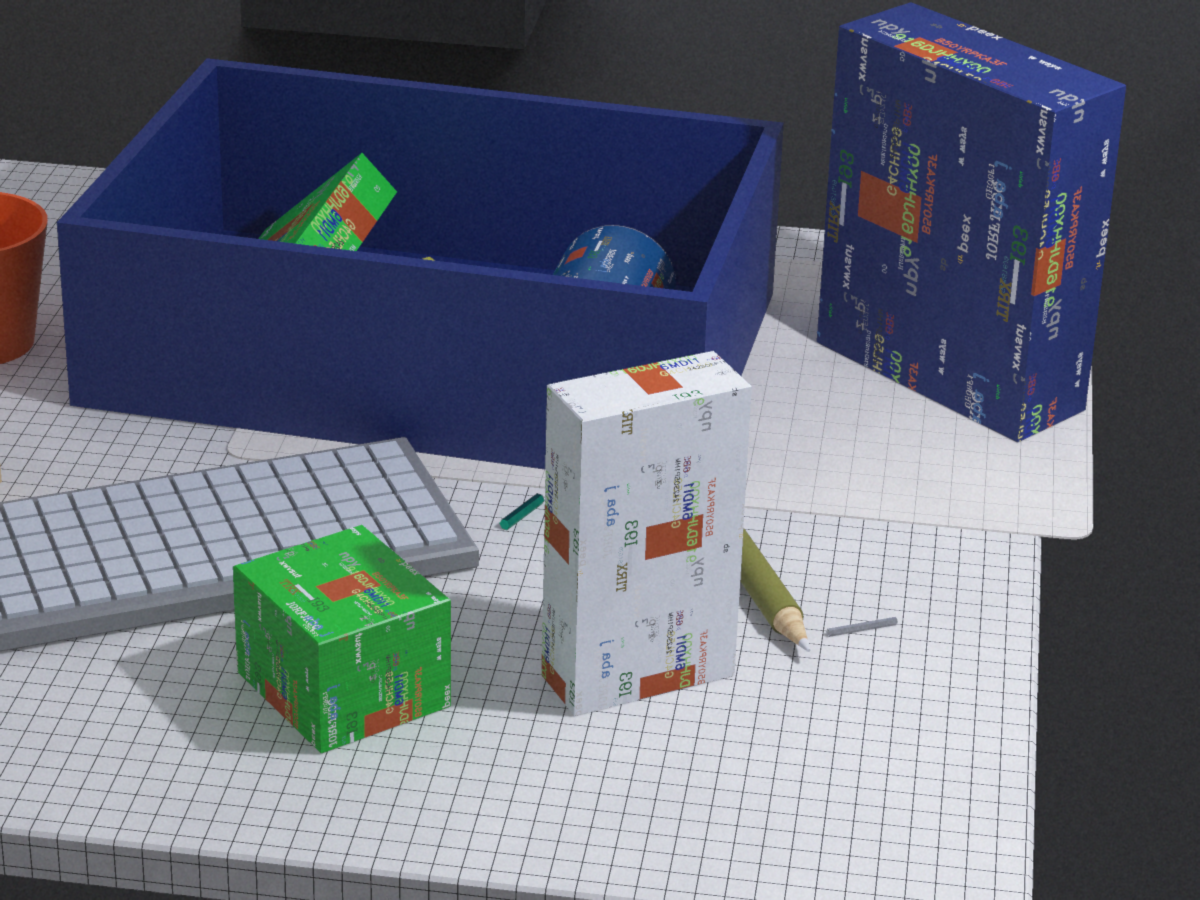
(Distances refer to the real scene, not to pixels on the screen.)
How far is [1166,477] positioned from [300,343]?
69.23 inches

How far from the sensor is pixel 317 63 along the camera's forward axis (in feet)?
13.84

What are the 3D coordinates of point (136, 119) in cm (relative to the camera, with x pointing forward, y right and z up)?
(402.2, -64.2, 45.8)

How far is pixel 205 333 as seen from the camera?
167.9 centimetres

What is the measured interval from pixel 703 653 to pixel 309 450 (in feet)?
1.05

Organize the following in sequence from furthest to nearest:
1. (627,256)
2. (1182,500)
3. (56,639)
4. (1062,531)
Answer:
(1182,500) > (627,256) > (1062,531) > (56,639)

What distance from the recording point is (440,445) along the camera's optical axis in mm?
1681

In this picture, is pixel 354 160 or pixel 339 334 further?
pixel 354 160

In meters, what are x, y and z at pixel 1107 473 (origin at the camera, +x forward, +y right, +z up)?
(3.235, 0.566, -0.026)

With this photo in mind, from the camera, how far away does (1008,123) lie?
1.64 meters

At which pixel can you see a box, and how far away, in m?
(967, 216), 1.687 m

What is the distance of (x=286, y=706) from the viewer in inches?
56.92

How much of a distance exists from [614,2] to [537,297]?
2.91 metres

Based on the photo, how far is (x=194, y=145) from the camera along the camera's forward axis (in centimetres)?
185.4

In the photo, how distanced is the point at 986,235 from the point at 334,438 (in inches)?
15.62

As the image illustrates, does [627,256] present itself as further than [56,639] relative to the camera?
Yes

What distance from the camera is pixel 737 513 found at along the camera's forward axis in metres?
1.45

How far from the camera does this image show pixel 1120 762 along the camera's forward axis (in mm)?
2754
